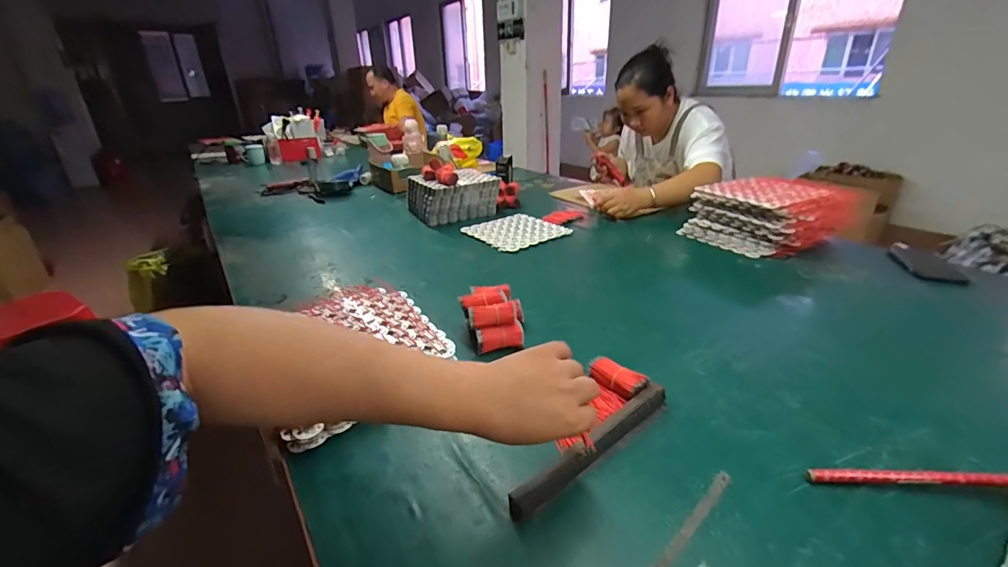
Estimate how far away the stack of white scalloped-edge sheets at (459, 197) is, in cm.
130.3
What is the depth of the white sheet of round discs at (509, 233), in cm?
113.0
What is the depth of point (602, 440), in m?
0.45
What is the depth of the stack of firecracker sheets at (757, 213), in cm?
102.5
